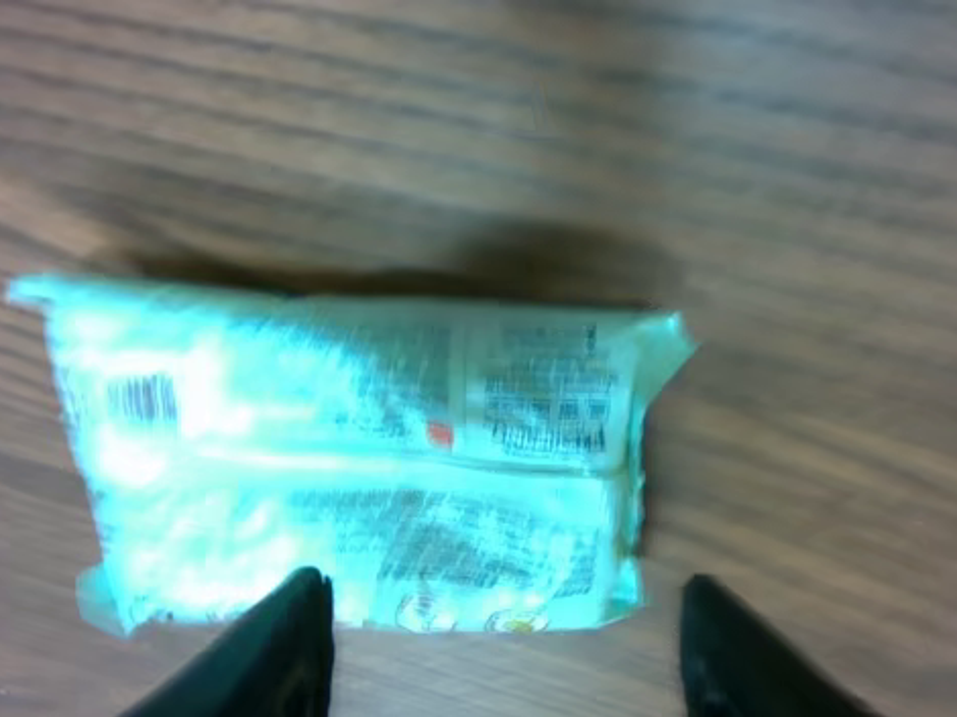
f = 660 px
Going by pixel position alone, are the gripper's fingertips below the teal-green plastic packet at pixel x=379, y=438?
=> yes
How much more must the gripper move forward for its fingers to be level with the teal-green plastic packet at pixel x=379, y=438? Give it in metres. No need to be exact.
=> 0.03 metres
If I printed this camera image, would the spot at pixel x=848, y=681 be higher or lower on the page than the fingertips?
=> lower
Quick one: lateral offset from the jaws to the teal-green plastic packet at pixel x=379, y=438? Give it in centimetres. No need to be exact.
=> 3 centimetres to the left
